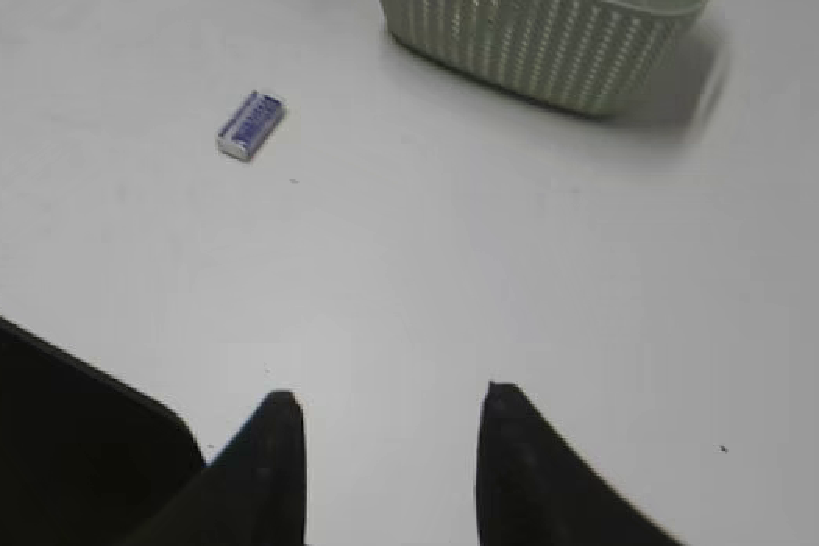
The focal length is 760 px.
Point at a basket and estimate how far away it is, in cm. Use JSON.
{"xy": [542, 14], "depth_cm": 42.0}
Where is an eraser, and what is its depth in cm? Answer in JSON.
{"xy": [251, 122], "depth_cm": 45.2}
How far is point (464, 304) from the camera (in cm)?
40.3
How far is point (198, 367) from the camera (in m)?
0.38
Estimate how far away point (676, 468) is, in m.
0.36
